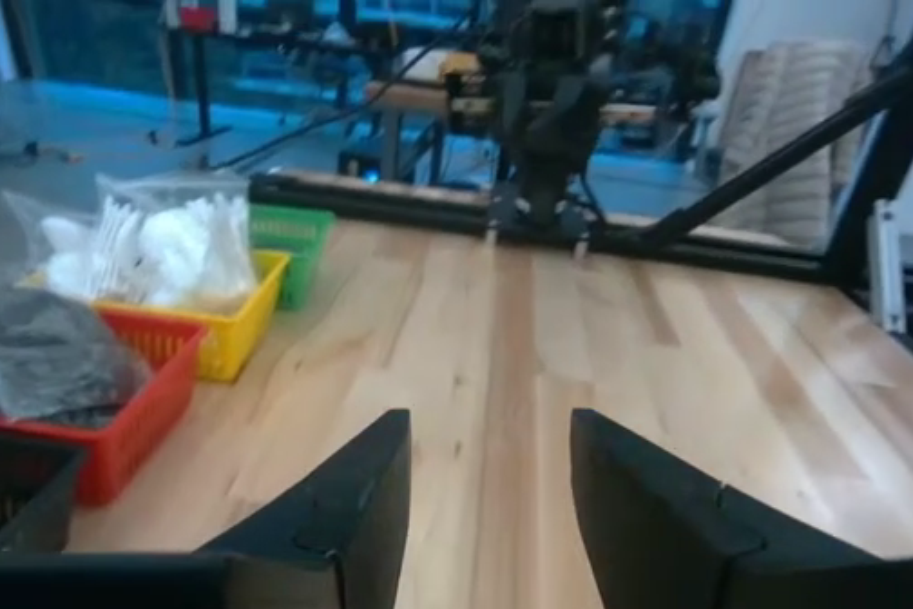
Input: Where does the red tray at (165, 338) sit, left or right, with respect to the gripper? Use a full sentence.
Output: Measured against the claw, the red tray at (165, 338) lies left.
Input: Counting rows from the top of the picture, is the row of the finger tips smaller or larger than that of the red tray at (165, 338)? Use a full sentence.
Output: The row number is larger for the finger tips.
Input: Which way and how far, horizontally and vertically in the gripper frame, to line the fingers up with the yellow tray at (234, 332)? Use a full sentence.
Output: The gripper should go 14.7 cm to the left and 7.4 cm down.
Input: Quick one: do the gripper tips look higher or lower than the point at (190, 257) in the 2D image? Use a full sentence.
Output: The gripper tips are lower in the 2D image.
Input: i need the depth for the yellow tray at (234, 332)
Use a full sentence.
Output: From the lens, the yellow tray at (234, 332) is about 37.7 cm away.
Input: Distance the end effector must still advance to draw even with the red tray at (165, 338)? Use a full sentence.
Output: Moving straight along its axis, the tool tip reaches the level of the red tray at (165, 338) after 24.6 cm.
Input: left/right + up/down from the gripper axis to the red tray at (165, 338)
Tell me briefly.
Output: It's 18.7 cm to the left and 7.4 cm down.
